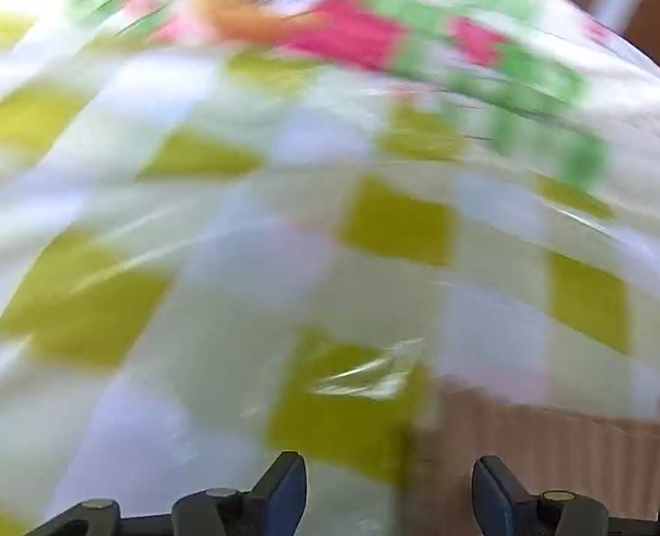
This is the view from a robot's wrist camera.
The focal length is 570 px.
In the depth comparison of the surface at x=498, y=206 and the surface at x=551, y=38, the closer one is the surface at x=498, y=206.
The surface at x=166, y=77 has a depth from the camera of 32.4 cm.
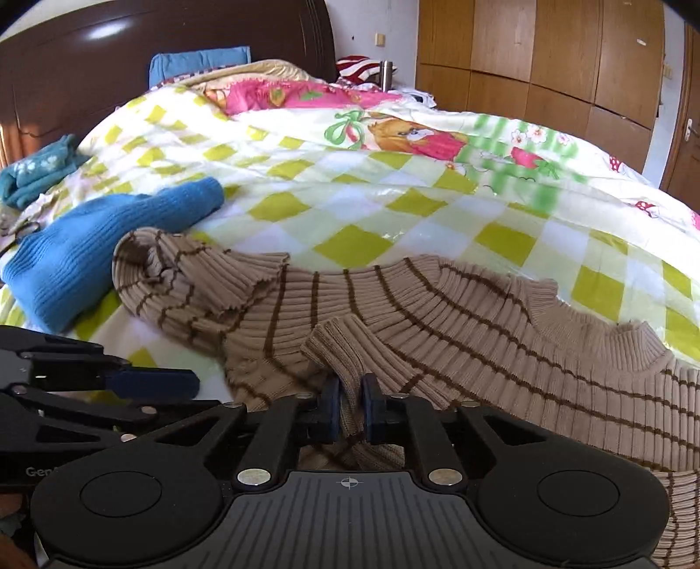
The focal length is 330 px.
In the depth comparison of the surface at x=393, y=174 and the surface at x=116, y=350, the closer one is the surface at x=116, y=350.
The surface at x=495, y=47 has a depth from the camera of 141.9 cm.
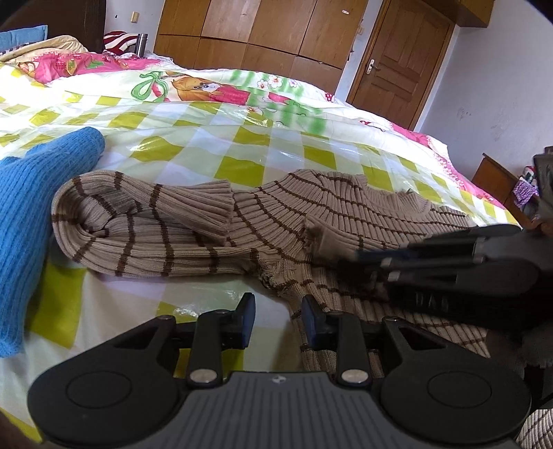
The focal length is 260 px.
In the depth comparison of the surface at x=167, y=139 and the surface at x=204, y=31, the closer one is the surface at x=167, y=139.
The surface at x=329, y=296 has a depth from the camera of 18.4 cm.
